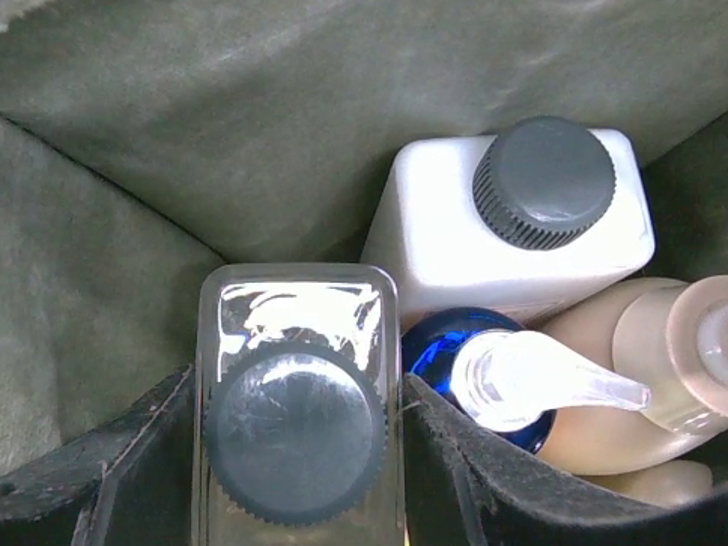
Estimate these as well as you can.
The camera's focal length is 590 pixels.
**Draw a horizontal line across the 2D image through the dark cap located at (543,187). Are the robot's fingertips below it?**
Yes

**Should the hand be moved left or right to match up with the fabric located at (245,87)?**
left

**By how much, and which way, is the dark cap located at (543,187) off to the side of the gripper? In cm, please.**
right by 6

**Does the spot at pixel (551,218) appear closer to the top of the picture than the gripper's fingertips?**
Yes

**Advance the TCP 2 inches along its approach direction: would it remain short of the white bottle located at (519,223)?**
No

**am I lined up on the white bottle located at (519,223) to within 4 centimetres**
No

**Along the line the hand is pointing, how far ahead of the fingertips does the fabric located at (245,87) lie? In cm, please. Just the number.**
4

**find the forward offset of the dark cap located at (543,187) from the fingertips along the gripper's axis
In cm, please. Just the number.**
4

